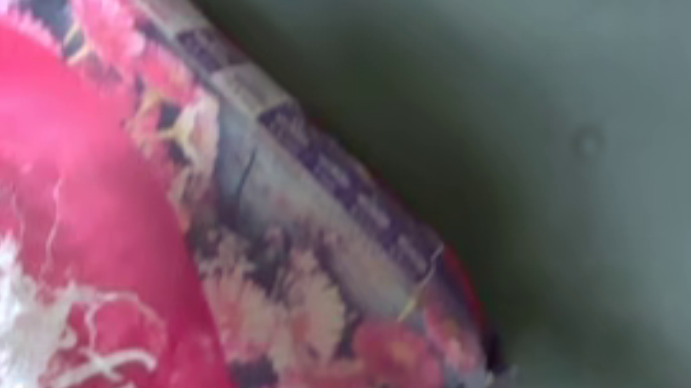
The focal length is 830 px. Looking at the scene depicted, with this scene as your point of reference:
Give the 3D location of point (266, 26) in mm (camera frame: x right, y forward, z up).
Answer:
(-17, 188, 37)

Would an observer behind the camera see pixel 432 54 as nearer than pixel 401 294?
No

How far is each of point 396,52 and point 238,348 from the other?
3.25 inches

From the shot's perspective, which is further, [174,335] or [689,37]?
[689,37]

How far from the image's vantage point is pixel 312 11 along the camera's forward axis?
7.37 inches

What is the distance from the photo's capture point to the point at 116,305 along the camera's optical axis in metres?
0.13

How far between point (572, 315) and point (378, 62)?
2.82 inches

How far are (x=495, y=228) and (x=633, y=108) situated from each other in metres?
0.04

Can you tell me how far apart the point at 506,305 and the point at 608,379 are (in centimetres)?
2.9

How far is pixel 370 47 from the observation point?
0.19 meters

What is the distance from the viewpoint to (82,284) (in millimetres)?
133

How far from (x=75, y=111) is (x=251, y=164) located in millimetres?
29

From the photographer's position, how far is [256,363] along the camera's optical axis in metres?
0.13

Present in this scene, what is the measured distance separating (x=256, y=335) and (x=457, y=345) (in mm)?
33

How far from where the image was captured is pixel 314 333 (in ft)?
0.44

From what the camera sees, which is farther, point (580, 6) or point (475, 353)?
point (580, 6)

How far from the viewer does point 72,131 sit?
13.4 centimetres

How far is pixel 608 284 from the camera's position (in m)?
0.18

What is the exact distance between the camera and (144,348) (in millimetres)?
132

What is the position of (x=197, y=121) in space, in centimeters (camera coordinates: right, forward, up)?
(-2.4, 13.5, 1.2)

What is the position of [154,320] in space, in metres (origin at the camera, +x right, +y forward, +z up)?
(-0.030, 0.132, -0.020)
